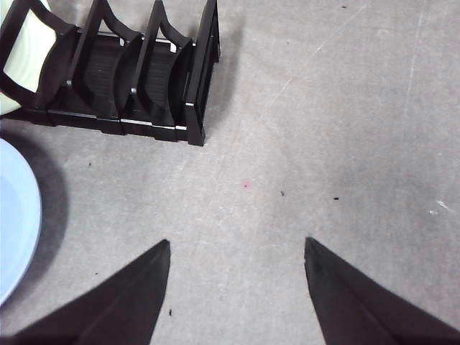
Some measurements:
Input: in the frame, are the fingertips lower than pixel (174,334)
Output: no
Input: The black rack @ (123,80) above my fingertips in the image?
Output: yes
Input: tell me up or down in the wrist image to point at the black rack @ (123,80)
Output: up
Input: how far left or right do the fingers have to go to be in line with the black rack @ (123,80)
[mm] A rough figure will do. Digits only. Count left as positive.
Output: 112
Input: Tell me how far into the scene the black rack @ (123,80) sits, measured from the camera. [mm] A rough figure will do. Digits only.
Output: 325
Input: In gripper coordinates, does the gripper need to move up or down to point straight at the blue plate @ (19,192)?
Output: down
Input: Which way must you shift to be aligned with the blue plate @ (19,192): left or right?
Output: left
